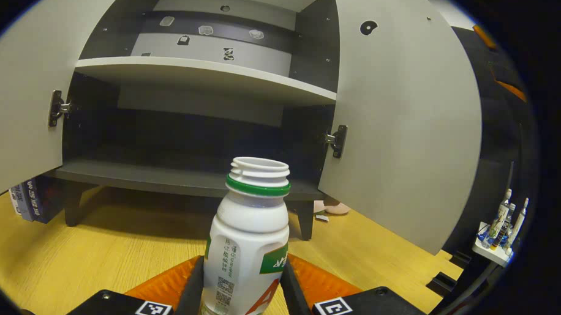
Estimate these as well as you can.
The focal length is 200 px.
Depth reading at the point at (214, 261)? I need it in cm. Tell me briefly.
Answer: Looks like 9.9 centimeters.
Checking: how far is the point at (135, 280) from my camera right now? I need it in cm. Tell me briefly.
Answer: About 15.3 centimeters.
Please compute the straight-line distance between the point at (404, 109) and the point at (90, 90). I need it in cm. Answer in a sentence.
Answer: I get 52.7 centimeters.
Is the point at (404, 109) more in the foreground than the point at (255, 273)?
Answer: No
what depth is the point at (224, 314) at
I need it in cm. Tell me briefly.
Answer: Roughly 10.0 centimeters from the viewpoint.
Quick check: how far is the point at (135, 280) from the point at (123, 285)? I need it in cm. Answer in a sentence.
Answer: That's roughly 2.1 centimeters.
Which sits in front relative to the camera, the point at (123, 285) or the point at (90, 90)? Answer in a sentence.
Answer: The point at (123, 285) is closer to the camera.
